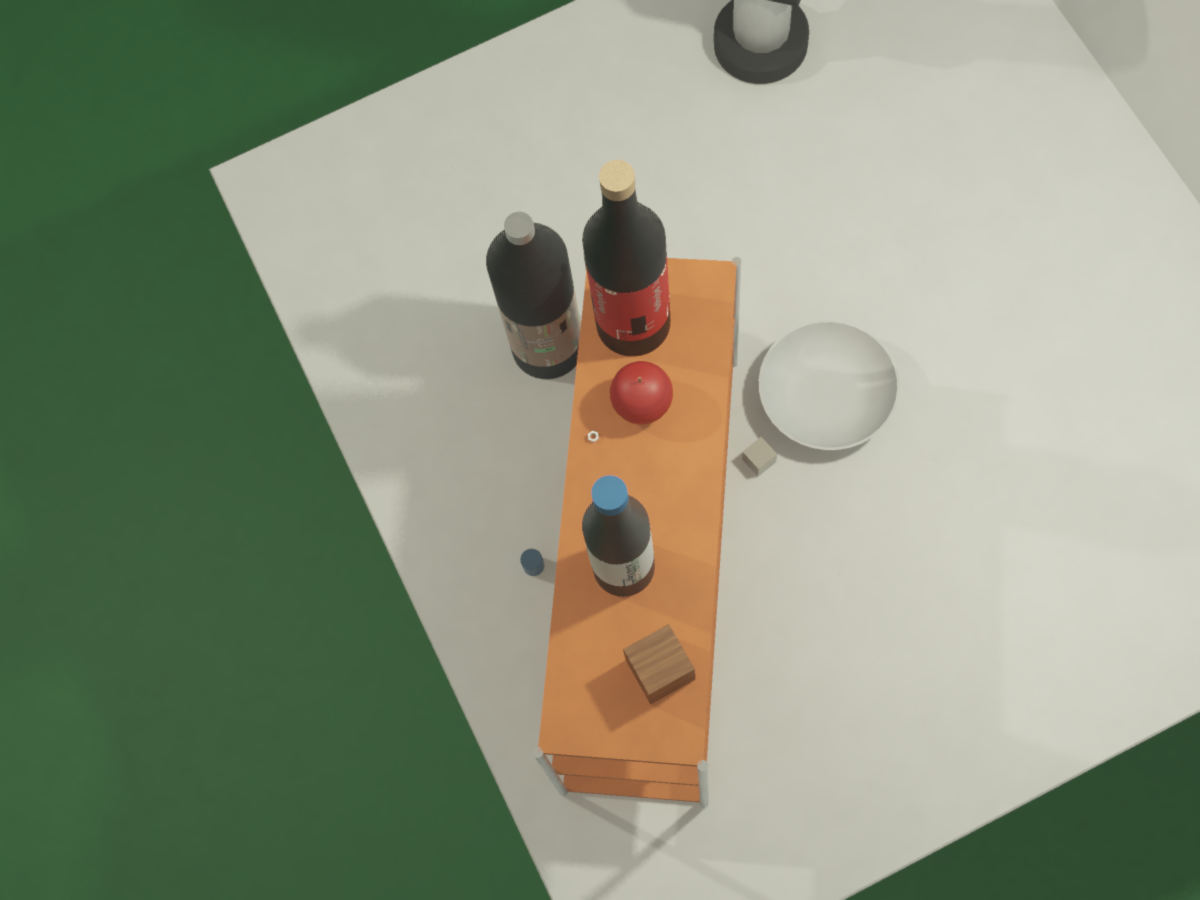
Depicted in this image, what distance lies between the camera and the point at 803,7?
2.055 metres

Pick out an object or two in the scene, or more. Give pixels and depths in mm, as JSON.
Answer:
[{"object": "bottle", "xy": [535, 296], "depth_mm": 1689}, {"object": "cylinder", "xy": [532, 562], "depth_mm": 1801}]

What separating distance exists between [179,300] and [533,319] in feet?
3.902

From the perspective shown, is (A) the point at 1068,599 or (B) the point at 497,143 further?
(B) the point at 497,143

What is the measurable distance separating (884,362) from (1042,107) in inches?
16.20

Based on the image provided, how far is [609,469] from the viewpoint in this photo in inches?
61.98

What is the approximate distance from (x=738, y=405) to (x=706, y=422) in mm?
301

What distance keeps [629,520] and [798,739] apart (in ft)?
1.612

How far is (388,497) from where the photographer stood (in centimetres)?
186.9

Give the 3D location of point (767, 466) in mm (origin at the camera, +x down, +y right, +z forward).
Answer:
(19, 192, 1840)

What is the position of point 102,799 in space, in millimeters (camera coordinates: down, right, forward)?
(536, -763, 2457)

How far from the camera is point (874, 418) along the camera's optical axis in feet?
6.046

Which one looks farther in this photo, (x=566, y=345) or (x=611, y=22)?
(x=611, y=22)

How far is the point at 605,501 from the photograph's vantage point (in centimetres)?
132.1

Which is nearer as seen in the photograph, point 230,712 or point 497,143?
point 497,143

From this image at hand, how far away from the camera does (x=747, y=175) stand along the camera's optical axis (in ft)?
6.493

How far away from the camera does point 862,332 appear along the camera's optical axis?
1859 millimetres

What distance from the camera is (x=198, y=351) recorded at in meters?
2.700
